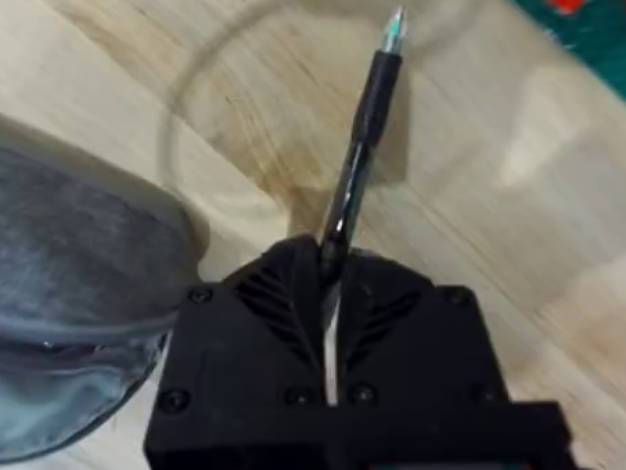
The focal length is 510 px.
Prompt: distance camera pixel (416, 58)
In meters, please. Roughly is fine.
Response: Approx. 0.22 meters.

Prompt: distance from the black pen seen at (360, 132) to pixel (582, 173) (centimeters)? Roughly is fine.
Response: Approx. 12 centimeters.

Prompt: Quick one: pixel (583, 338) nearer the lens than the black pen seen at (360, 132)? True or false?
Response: False.

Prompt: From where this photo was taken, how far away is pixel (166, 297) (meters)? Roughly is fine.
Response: Approx. 0.22 meters.

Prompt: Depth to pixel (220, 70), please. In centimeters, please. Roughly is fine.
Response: Approx. 22 centimeters.

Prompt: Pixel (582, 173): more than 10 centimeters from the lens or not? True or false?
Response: True.

